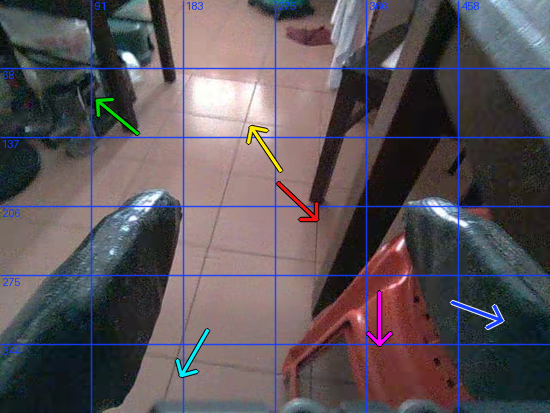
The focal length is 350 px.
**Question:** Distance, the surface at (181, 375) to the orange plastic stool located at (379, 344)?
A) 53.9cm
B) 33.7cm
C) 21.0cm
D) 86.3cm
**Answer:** A)

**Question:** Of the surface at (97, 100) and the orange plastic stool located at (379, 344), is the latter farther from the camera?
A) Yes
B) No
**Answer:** B)

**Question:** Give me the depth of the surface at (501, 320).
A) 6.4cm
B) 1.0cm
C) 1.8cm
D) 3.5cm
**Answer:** A)

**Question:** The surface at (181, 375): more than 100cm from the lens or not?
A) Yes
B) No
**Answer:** B)

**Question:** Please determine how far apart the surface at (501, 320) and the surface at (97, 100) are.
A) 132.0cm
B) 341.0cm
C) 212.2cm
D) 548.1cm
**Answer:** A)

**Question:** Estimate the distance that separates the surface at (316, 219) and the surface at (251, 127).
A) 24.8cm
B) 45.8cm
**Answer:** B)

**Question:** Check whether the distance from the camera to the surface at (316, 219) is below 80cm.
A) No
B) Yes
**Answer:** A)

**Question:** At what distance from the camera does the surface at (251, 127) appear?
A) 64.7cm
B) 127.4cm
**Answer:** B)

